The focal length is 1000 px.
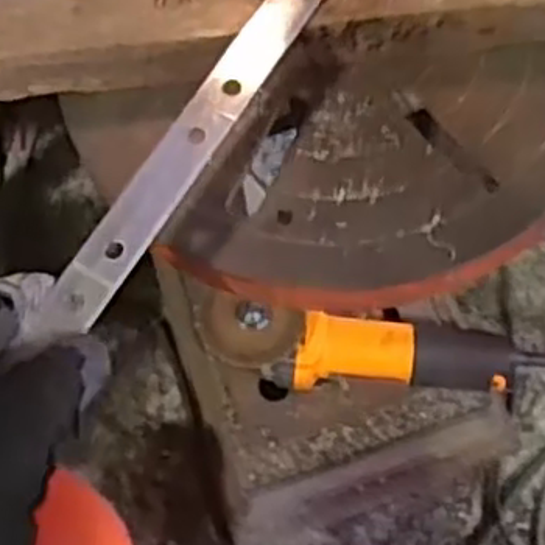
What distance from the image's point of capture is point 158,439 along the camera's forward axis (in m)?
1.094

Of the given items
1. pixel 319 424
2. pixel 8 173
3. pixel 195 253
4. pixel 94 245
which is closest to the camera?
pixel 94 245

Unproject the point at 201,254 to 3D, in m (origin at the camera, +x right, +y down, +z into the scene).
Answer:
(-0.035, -0.010, 0.510)

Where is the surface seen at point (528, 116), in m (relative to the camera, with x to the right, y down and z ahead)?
(0.135, -0.082, 0.519)

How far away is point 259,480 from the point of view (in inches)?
37.82

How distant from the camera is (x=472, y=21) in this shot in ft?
1.663

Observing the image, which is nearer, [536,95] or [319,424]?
[536,95]

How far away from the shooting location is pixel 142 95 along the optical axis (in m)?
0.544

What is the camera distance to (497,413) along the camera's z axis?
38.91 inches

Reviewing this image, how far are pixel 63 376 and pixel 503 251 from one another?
222 millimetres

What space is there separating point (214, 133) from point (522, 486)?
0.683 meters

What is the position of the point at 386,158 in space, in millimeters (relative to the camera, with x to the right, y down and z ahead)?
(60, -60, 518)

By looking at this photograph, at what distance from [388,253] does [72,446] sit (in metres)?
0.689

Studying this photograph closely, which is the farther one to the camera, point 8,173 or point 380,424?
point 8,173

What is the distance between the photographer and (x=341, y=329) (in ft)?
3.052

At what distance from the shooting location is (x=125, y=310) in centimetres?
112.2

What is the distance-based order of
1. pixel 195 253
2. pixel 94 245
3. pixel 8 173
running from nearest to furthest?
pixel 94 245 → pixel 195 253 → pixel 8 173

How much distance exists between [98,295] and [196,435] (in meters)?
0.645

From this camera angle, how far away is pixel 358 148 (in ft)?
1.707

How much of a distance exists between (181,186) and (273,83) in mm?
102

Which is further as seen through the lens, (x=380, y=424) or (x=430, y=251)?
(x=380, y=424)

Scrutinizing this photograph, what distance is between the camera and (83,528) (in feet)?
2.863

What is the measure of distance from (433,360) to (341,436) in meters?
0.116
